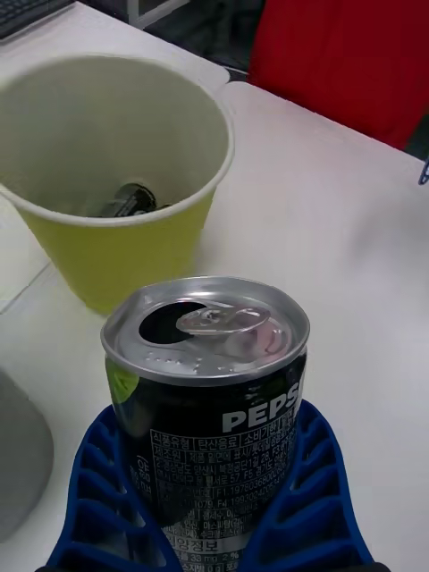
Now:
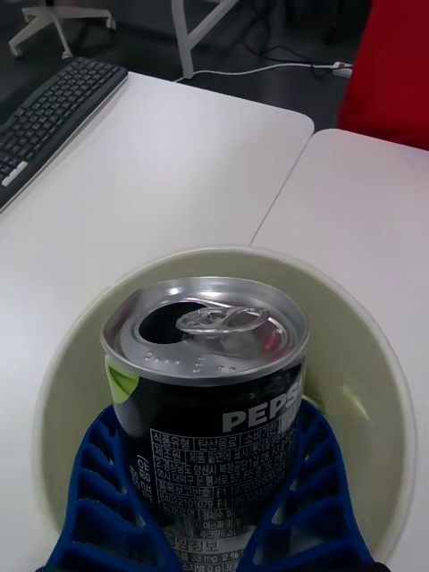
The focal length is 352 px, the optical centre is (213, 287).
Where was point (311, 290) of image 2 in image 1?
[189, 99]
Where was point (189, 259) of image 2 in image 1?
[107, 63]
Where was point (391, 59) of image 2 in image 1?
[286, 25]
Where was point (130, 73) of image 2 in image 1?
[76, 3]
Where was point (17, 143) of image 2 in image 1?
out of view
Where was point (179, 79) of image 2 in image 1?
hidden
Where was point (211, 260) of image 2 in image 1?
[122, 69]
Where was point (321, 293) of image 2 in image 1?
[195, 98]
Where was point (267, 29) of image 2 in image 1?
[214, 33]
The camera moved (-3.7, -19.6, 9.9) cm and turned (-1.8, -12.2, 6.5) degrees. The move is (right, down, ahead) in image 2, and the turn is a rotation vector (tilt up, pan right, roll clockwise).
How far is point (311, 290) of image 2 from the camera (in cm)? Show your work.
In image 1: (189, 99)
Lens distortion: small
Without the rotation = (189, 99) rotated by (1.8, 12.2, -6.5) degrees = (242, 84)
Disparity in y = 84 - 290 = -206 px
Pixels from centre = 84 - 287 = -203 px
Depth = (focal length * move down - pixels from centre * move ahead) / disparity = (352 * (-19.6) - (-203) * 9.9) / (-206) = (-6899.2 - (-2009.7)) / (-206) = -4889.5 / (-206) = 23.7 cm
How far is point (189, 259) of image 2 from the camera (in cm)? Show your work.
In image 1: (107, 63)
Lens distortion: small
Without the rotation = (107, 63) rotated by (1.8, 12.2, -6.5) degrees = (159, 67)
Disparity in y = 67 - 259 = -192 px
Pixels from centre = 67 - 287 = -220 px
Depth = (focal length * move down - pixels from centre * move ahead) / disparity = (352 * (-19.6) - (-220) * 9.9) / (-192) = (-6899.2 - (-2178)) / (-192) = -4721.2 / (-192) = 24.6 cm
